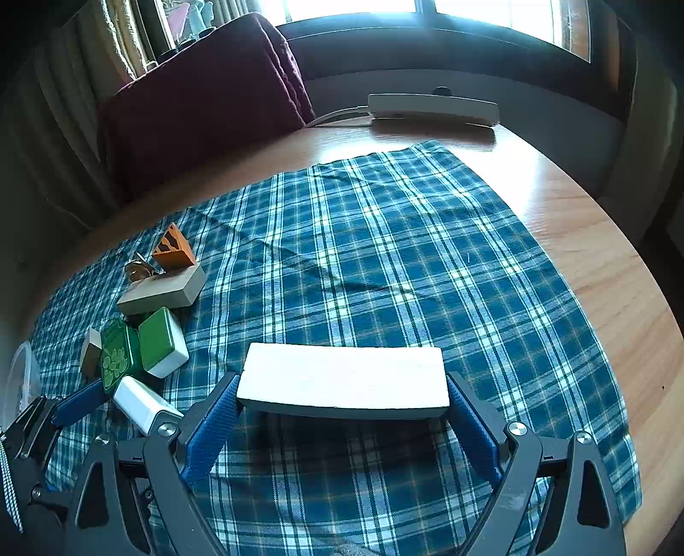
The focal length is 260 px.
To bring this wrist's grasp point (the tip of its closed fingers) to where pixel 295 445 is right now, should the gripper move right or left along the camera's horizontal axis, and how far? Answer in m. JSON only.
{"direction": "left", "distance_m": 0.024}

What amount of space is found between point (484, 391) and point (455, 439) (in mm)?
28

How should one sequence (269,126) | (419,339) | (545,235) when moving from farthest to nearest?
(269,126) > (545,235) > (419,339)

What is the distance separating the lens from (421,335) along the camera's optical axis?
13.4 cm

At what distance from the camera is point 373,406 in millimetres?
96

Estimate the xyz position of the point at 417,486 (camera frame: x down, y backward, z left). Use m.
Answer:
(0.083, -0.092, -0.033)

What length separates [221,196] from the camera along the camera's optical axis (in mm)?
258

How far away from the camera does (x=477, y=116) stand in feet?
0.868

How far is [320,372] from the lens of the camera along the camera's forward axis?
0.107 metres

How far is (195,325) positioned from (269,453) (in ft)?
0.333

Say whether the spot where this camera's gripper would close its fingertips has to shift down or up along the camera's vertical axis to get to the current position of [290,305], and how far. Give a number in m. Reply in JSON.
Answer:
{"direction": "up", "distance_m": 0.033}

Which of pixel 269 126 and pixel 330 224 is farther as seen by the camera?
pixel 269 126

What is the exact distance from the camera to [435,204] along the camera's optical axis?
0.185m

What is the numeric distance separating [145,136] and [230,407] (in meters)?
0.540

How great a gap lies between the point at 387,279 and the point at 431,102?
30.2cm

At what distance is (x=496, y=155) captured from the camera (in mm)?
236

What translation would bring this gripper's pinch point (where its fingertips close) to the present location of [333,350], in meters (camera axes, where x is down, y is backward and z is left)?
(-0.014, 0.014, 0.006)

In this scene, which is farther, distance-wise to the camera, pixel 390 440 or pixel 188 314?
pixel 188 314

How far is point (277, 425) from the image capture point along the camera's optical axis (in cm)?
11.8

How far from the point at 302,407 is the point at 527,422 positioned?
0.358 feet

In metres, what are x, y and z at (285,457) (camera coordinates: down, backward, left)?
(0.077, -0.108, 0.028)

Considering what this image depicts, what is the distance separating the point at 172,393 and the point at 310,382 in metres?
0.104

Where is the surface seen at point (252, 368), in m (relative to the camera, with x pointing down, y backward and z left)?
(0.031, -0.109, 0.040)

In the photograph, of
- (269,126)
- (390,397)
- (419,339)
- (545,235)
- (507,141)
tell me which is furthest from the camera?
(269,126)

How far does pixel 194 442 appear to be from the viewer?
6.5 cm

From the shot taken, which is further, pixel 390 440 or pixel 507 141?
pixel 507 141

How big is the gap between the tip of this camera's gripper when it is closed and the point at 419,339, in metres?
0.042
